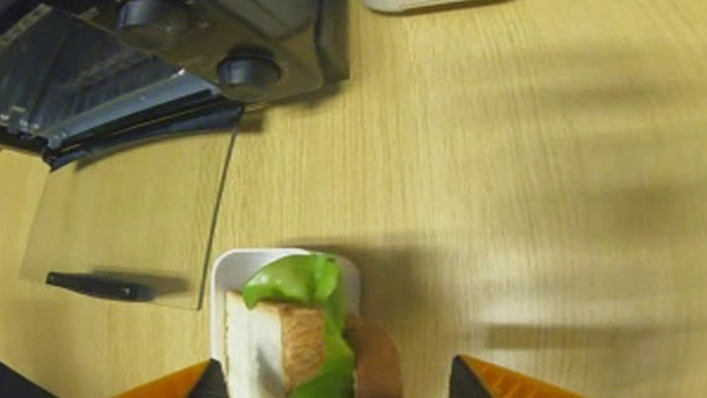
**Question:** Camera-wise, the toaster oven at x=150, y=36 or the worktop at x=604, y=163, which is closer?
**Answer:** The toaster oven

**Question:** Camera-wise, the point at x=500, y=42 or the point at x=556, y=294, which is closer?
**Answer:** The point at x=556, y=294

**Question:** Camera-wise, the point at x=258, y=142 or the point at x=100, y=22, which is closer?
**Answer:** The point at x=100, y=22

